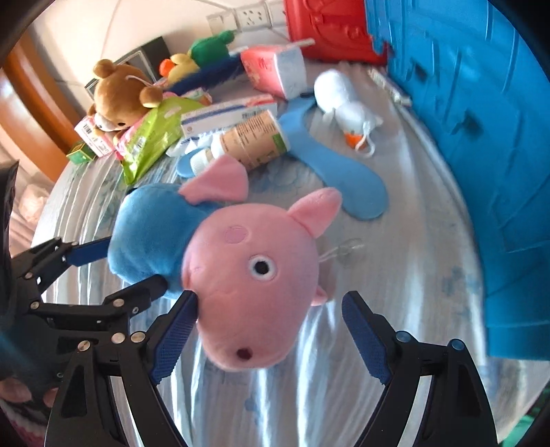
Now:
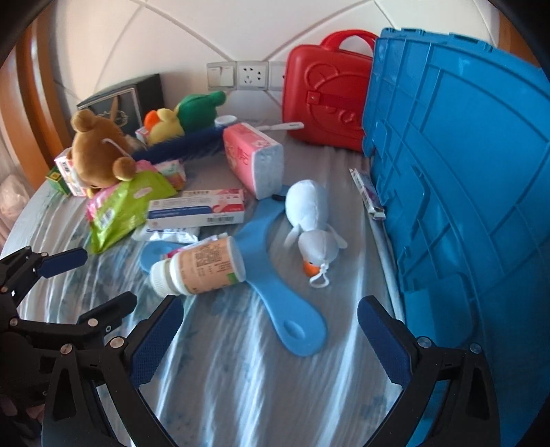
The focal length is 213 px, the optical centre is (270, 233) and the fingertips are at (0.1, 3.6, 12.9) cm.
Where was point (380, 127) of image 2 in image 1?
[383, 23]
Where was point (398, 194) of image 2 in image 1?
[414, 58]
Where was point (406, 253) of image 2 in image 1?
[438, 103]
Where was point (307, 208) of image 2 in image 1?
[336, 91]
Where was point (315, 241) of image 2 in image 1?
[352, 107]
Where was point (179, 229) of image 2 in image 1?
[215, 130]
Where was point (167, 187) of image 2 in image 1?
[196, 104]
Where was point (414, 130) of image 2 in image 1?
[409, 11]
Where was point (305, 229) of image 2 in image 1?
[339, 105]
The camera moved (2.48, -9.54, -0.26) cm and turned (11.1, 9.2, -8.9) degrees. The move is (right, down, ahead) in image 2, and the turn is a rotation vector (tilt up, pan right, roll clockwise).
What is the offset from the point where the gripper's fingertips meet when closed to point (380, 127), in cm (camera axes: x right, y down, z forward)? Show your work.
Match in image 1: (383, 23)
Lens distortion: too large to triangulate
Estimated depth ≈ 23.4 cm
Right of the camera ≈ 14.9 cm
Down from the camera ≈ -14.5 cm
Offset = (right, down, depth) − fingertips = (14.9, -14.5, 23.4) − (0.1, 3.6, 12.9) = (14.8, -18.1, 10.5) cm
Would the fingertips close on that exact spot? no
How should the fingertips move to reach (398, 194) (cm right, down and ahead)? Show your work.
Match in image 1: (414, 58)
Lens distortion: too large to triangulate
Estimated depth ≈ 19.1 cm
Right of the camera ≈ 13.4 cm
Down from the camera ≈ -4.1 cm
Offset = (right, down, depth) − fingertips = (13.4, -4.1, 19.1) − (0.1, 3.6, 12.9) = (13.3, -7.7, 6.2) cm
Would the fingertips close on that exact spot? no
